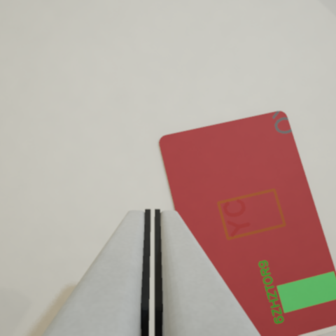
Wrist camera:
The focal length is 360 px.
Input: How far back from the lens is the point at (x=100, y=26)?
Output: 150 millimetres
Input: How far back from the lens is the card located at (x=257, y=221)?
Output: 140 millimetres
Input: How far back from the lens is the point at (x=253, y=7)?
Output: 158 millimetres
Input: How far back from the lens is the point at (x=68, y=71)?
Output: 145 millimetres
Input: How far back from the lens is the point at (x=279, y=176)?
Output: 144 millimetres
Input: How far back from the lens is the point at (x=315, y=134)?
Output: 150 millimetres
